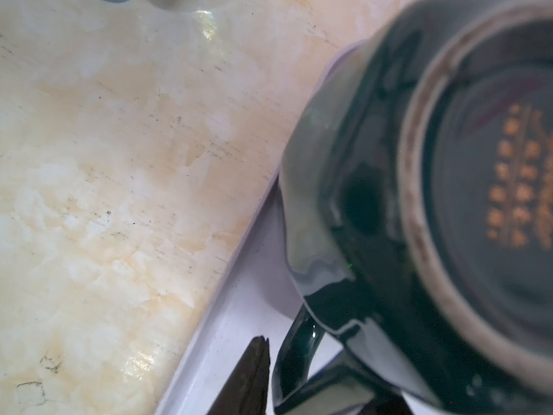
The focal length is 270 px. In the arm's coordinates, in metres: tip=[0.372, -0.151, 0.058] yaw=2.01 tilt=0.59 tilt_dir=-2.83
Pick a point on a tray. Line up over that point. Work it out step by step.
Tray: pixel (255, 303)
Going straight down, the gripper lands at: (305, 352)
Error right in the image ~ -0.022 m
Error up in the image ~ 0.007 m
Image right, in the arm's axes = (cos(yaw), sin(yaw)) = (cos(2.01), sin(2.01)) = (-0.425, 0.905)
Image up, in the arm's axes = (-sin(yaw), cos(yaw)) = (-0.905, -0.425)
Move = error right * image right + error up * image up = -0.022 * (-0.425, 0.905) + 0.007 * (-0.905, -0.425) = (0.003, -0.023) m
Target = tip + move = (0.372, -0.151) + (0.003, -0.023) = (0.375, -0.174) m
Length of the move = sqrt(0.003**2 + (-0.023)**2) = 0.023 m
Lined up to begin with (within 0.02 m)? 0.023 >= 0.02, so no
